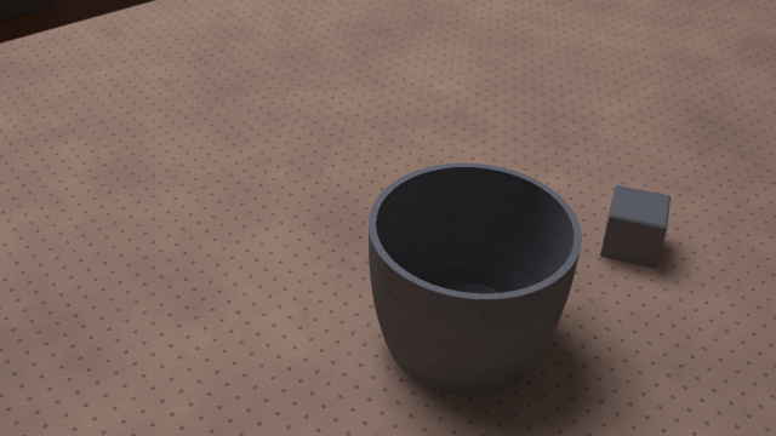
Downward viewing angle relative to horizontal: 39°
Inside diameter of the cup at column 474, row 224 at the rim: 77 millimetres
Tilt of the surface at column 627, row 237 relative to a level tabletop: 90°
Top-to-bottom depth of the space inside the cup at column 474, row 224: 60 millimetres
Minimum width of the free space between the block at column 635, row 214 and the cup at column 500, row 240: 48 millimetres
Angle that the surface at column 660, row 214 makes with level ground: 1°
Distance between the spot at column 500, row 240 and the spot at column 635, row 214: 68 millimetres
